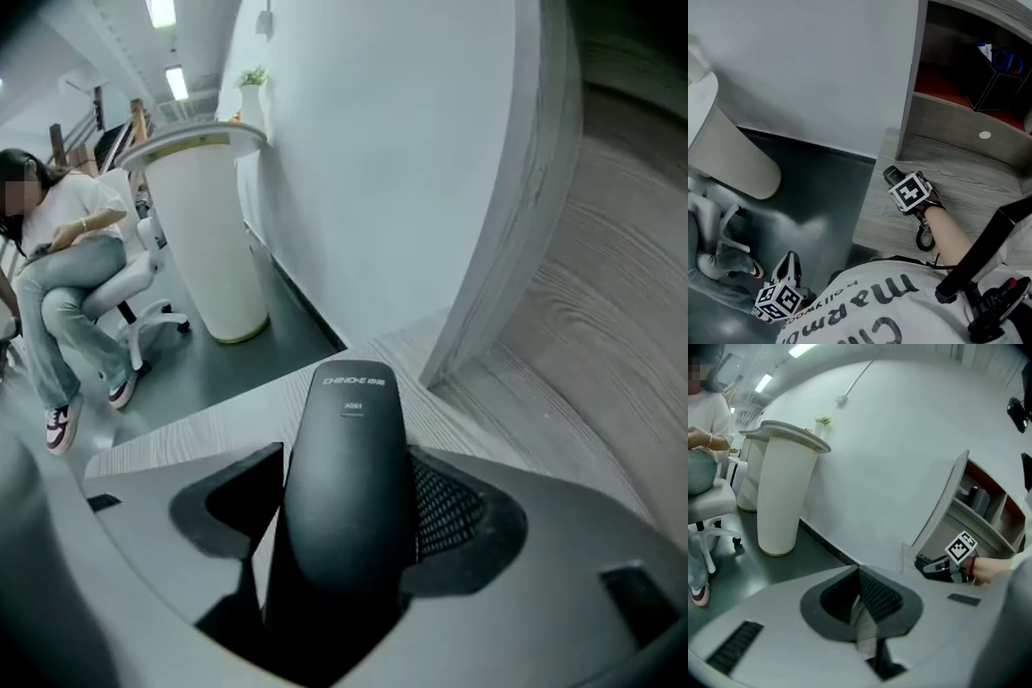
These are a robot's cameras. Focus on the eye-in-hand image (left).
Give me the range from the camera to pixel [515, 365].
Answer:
18 cm
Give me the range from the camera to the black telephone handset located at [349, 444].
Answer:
9 cm
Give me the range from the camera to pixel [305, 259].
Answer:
74 cm
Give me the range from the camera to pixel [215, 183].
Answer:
44 cm
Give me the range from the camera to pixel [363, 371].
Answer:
12 cm
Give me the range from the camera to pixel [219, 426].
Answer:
14 cm
